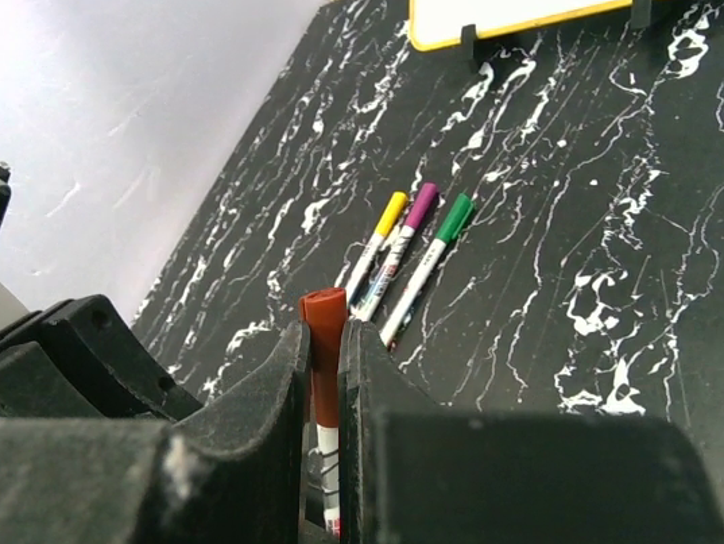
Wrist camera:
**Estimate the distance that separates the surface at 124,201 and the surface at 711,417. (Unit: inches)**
about 26.7 in

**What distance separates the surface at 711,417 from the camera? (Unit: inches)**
about 9.9 in

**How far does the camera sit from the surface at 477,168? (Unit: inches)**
about 17.0 in

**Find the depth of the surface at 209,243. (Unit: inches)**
about 26.2 in

